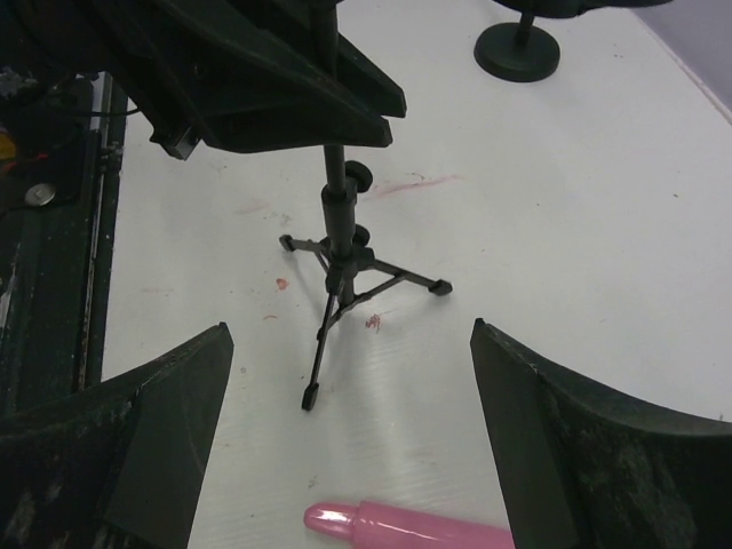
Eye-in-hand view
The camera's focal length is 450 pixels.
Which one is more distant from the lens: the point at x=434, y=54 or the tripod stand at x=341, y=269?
The point at x=434, y=54.

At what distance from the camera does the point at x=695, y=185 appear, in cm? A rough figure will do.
48 cm.

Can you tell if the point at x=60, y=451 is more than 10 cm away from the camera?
No.

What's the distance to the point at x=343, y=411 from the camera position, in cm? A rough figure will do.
36 cm.

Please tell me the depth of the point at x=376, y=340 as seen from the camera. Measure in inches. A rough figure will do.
15 in.

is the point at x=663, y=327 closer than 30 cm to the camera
No.

